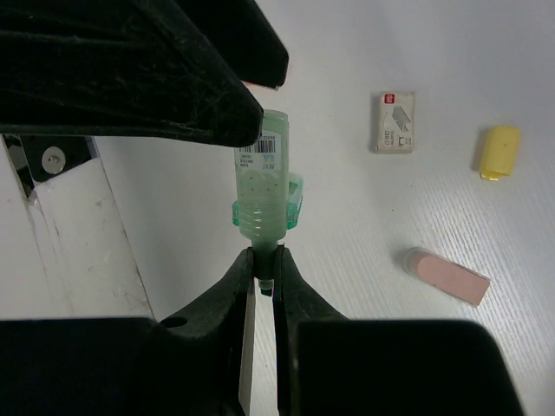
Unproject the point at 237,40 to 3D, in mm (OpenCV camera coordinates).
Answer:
(-14, -58, 116)

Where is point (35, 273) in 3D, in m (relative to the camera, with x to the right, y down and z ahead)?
(-0.274, 0.071, 0.380)

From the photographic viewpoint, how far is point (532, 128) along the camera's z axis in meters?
0.287

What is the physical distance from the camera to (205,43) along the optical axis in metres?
0.082

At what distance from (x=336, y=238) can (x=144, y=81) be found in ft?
0.826

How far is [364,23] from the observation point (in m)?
0.315

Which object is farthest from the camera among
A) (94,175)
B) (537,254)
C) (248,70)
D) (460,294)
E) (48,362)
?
(94,175)

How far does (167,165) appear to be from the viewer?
0.349 meters

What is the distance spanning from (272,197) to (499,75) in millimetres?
278

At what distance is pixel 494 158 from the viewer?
276 millimetres

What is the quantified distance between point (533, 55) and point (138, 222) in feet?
1.296

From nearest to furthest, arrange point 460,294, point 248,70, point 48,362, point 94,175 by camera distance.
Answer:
point 48,362 → point 248,70 → point 460,294 → point 94,175

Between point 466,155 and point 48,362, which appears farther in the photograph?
point 466,155

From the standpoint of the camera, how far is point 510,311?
0.938 ft

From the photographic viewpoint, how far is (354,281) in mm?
311

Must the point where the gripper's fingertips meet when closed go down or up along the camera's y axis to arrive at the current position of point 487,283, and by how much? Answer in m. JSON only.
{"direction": "down", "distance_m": 0.038}

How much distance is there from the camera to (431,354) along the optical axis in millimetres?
31

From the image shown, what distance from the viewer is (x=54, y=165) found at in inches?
14.57

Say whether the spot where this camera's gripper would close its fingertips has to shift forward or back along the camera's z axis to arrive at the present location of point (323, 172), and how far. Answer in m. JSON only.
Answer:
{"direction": "forward", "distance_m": 0.170}

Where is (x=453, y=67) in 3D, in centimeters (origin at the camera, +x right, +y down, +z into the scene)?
(15.4, -12.7, 30.0)

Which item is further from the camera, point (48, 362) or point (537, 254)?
point (537, 254)

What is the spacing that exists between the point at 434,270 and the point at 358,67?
192mm

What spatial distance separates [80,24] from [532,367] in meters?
0.371

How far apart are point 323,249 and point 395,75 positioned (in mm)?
171

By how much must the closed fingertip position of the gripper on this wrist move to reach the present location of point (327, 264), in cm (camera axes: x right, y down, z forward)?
(5.0, 3.1, 16.7)

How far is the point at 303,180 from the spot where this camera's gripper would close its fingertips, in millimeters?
180

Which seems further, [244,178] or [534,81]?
[534,81]
